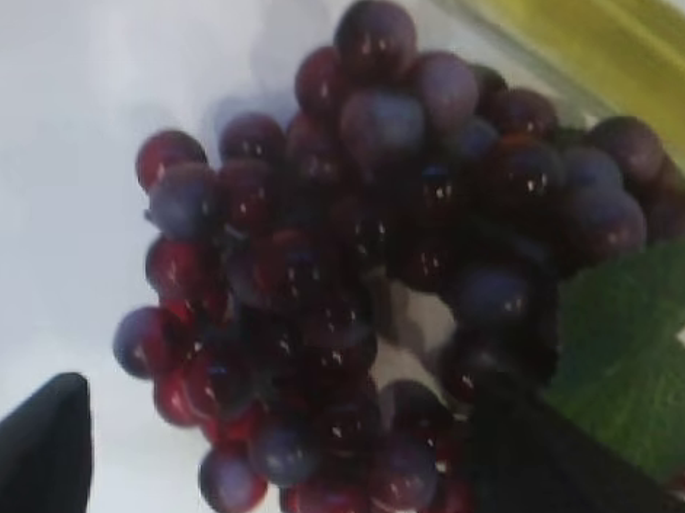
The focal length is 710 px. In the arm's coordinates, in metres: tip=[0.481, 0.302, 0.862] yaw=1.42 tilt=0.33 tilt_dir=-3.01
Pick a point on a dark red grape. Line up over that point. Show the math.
Dark red grape: at (352, 313)
Where the gripper would land: (296, 351)
Error right in the image: about 0.013 m
Error up in the image: about 0.012 m
Image right, in the arm's axes = (cos(yaw), sin(yaw)) = (cos(1.42), sin(1.42)) = (0.150, 0.989)
Image up, in the arm's axes = (-sin(yaw), cos(yaw)) = (-0.989, 0.150)
Move = error right * image right + error up * image up = 0.013 * (0.150, 0.989) + 0.012 * (-0.989, 0.150) = (-0.010, 0.015) m
New position = tip + move = (0.481, 0.302) + (-0.010, 0.015) = (0.471, 0.317) m
Distance to move = sqrt((-0.010)^2 + 0.015^2) = 0.018 m
Lined up already (within 0.02 m)? 0.018 < 0.02, so yes
